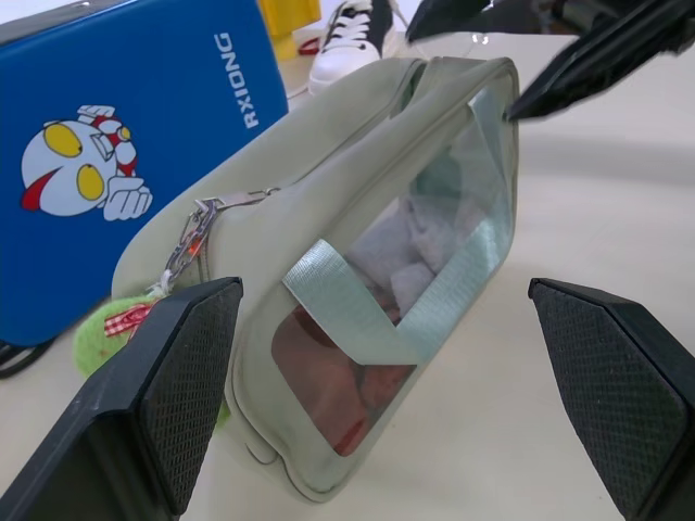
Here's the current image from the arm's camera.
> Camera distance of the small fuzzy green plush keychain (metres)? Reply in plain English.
The camera is 0.162 m from the small fuzzy green plush keychain.
